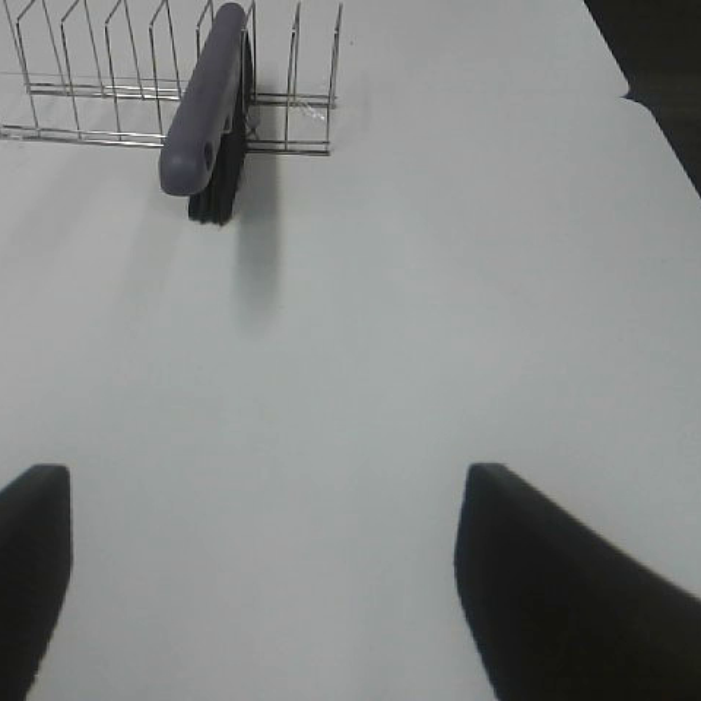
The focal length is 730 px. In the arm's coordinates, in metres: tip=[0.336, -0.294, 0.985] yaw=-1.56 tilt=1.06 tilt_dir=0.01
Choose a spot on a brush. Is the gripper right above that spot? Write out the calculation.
Brush: at (209, 95)
Spot straight below the gripper: below the picture
Error right in the picture ≈ -0.028 m
Error up in the picture ≈ 0.358 m
Picture right, in the arm's axes = (cos(yaw), sin(yaw)) = (cos(-1.56), sin(-1.56)) = (0.011, -1.000)
Picture up, in the arm's axes = (-sin(yaw), cos(yaw)) = (1.000, 0.011)
Move = error right × picture right + error up × picture up = -0.028 × (0.011, -1.000) + 0.358 × (1.000, 0.011) = (0.358, 0.032) m
Target = tip + move = (0.336, -0.294) + (0.358, 0.032) = (0.694, -0.262) m
Length of the move = √(0.358² + 0.032²) = 0.359 m
Lined up (within 0.02 m)? 0.359 ≥ 0.02, so no
